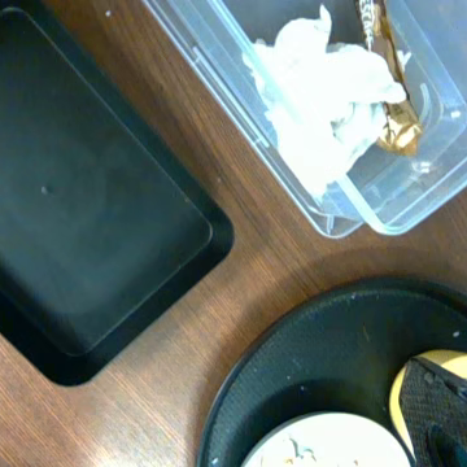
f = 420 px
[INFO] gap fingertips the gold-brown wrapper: 34.6 centimetres
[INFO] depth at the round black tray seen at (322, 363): 39.8 centimetres
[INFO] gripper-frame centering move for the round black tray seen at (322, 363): Right by 11.5 centimetres, down by 21.3 centimetres
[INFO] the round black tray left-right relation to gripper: Right
